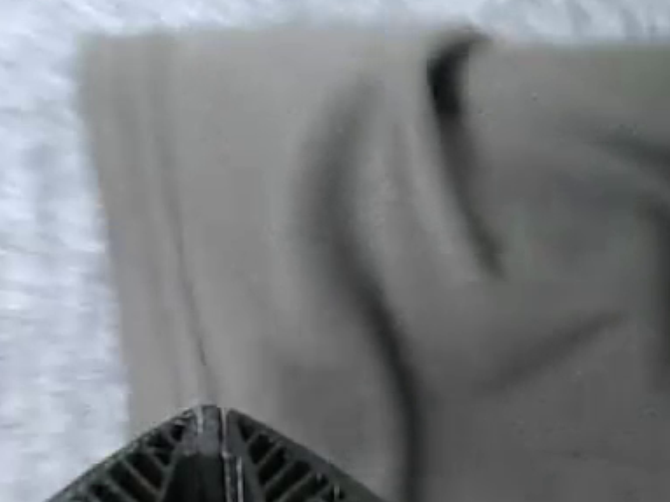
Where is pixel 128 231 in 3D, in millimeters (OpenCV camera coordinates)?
(-53, -5, 202)

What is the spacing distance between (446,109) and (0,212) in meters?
0.118

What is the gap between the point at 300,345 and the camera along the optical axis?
0.632ft

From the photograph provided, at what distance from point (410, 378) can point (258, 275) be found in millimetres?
45

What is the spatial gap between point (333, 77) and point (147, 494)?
125 mm

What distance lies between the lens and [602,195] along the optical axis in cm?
19.6

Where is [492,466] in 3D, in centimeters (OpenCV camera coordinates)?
(3.7, 5.1, 19.0)

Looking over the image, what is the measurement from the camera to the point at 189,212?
0.659 feet

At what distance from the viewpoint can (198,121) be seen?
0.204 meters

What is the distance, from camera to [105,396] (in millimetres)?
196

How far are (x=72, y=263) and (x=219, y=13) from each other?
77 millimetres

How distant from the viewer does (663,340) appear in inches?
7.53

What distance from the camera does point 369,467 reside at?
0.184 m

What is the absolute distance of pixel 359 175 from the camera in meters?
0.199

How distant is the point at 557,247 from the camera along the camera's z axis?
19.5 cm

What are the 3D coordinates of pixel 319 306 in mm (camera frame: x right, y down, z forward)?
(-4, 14, 193)

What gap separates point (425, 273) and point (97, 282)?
8.3cm

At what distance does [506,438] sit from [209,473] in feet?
0.311
